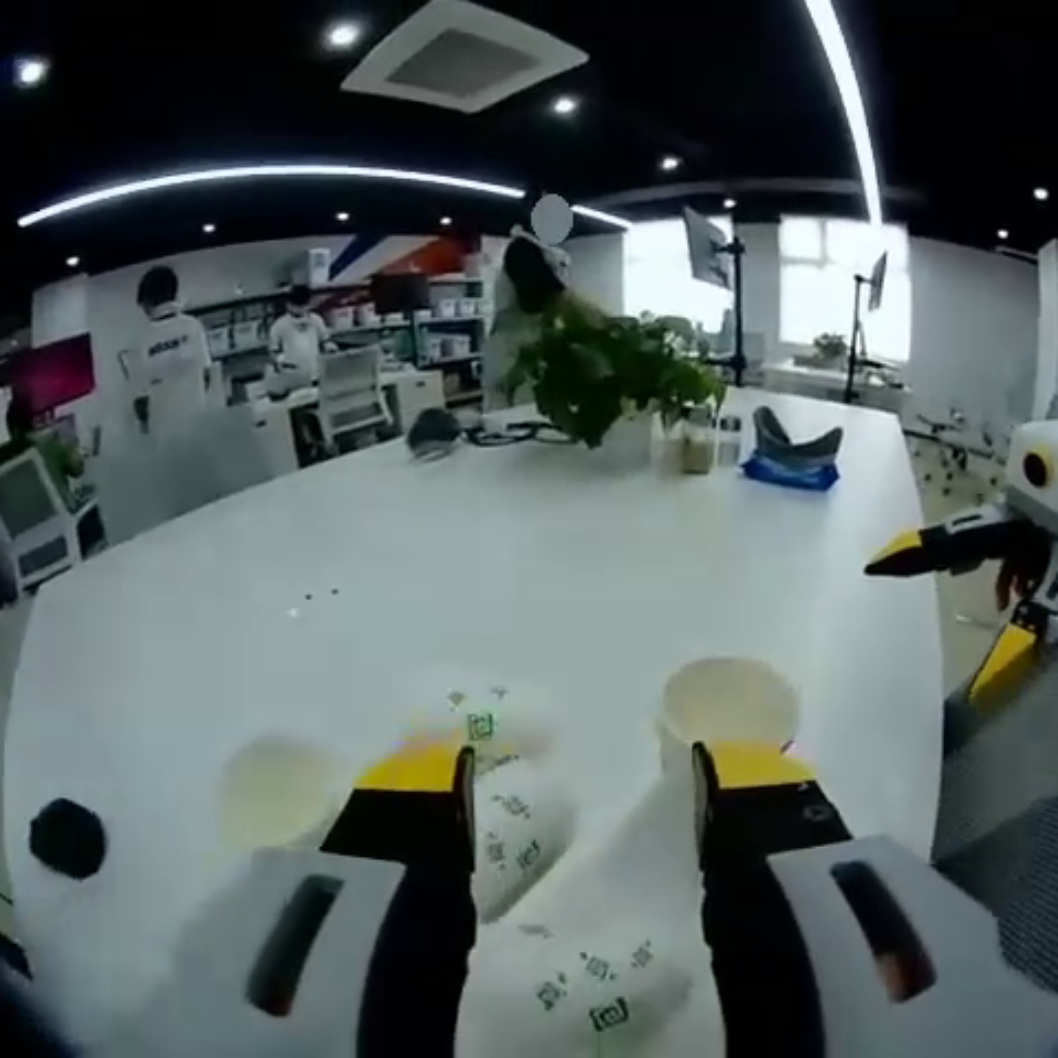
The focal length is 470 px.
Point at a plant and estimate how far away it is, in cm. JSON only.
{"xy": [596, 369], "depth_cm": 71.2}
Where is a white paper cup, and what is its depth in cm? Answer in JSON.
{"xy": [717, 699], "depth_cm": 21.5}
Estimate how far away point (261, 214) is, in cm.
313.4
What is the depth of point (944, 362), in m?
3.65
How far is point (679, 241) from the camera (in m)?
5.00
